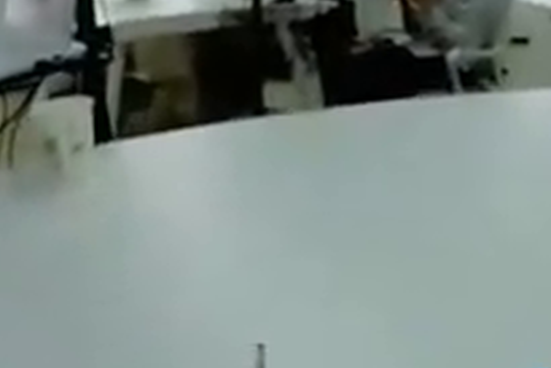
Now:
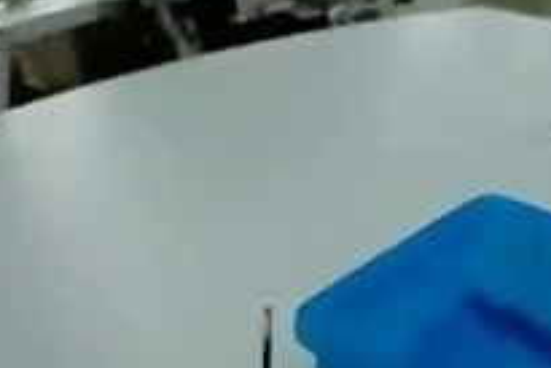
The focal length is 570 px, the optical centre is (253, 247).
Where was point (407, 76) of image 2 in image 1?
[509, 173]
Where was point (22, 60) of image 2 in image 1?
[136, 50]
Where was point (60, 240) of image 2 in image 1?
[166, 312]
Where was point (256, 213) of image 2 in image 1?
[347, 320]
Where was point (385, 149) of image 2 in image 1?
[475, 264]
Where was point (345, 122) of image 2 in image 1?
[443, 224]
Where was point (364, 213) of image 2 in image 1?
[443, 338]
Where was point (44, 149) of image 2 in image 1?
[151, 193]
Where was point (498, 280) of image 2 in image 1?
out of view
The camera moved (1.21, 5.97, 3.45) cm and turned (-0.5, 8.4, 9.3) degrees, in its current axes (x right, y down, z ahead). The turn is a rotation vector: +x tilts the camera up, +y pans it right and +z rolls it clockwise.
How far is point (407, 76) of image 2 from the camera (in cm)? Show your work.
In image 1: (509, 173)
Lens distortion: too large to triangulate
Depth by eye ≈ 57.6 cm
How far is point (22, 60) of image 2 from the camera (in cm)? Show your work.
In image 1: (136, 50)
Lens distortion: too large to triangulate
Depth by eye ≈ 281.2 cm
